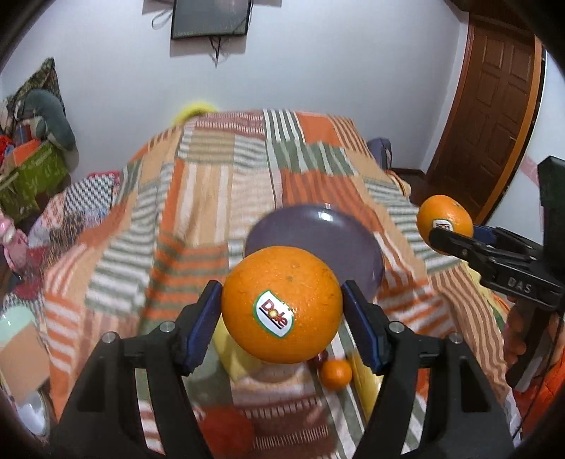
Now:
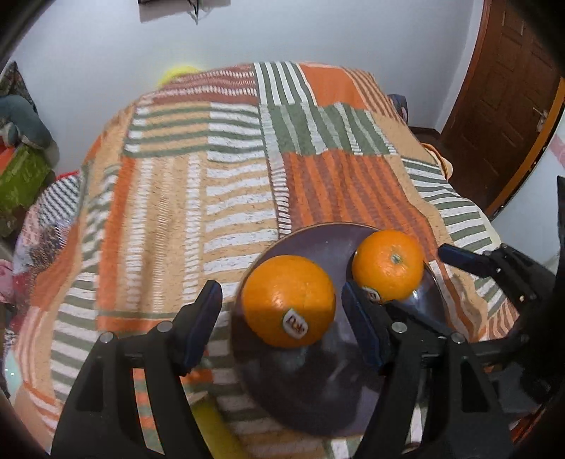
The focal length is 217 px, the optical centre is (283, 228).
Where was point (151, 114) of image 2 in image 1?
[194, 136]
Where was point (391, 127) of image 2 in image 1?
[359, 158]
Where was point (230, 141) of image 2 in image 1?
[247, 160]
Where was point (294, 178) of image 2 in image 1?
[286, 184]
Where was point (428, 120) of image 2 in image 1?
[414, 162]
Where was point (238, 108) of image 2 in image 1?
[252, 141]
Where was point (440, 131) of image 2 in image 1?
[425, 172]
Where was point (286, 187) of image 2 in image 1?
[281, 189]
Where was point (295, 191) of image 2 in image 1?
[287, 191]
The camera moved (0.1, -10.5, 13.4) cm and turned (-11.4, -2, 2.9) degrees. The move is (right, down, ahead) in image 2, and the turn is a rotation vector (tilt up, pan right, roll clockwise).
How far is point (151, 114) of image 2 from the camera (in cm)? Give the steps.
In image 1: (194, 136)
Lens distortion: too large to triangulate
Depth by eye ≈ 24.5 cm
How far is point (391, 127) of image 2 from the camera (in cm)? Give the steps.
In image 1: (359, 158)
Lens distortion: too large to triangulate
Depth by eye ≈ 35.6 cm
